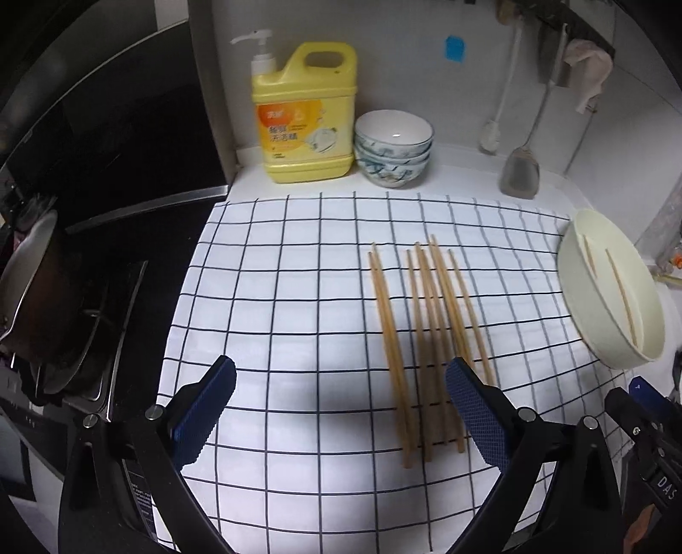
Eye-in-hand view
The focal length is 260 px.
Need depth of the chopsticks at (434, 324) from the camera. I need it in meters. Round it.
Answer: Estimated at 0.26 m.
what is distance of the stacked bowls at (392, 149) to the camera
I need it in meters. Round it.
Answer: Somewhere near 0.31 m.
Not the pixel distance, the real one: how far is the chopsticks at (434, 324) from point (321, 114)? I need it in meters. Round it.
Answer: Approximately 0.30 m.
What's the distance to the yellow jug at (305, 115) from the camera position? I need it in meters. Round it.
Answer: Its depth is about 0.29 m.
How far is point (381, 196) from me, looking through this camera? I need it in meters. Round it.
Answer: The depth is 0.36 m.
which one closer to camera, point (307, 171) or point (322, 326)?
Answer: Looks like point (322, 326).
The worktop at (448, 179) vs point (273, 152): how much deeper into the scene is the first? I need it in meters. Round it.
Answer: 0.08 m, approximately.
